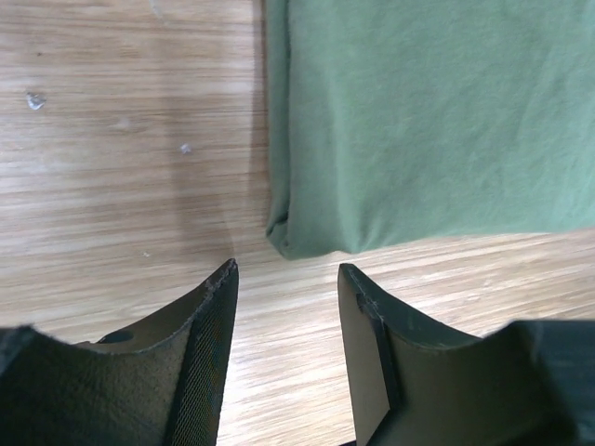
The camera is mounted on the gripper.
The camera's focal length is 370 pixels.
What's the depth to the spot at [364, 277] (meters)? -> Depth: 0.126 m.
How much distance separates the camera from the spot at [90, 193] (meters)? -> Roughly 0.123 m.
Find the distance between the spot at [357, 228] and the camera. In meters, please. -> Roughly 0.158 m.
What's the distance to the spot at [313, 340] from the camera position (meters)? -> Close to 0.186 m.
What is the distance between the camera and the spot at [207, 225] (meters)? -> Estimated at 0.142 m.
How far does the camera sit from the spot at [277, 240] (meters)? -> I'd estimate 0.151 m.
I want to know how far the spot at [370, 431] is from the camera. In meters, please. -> Looks like 0.092 m.
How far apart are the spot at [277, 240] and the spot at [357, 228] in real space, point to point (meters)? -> roughly 0.035 m
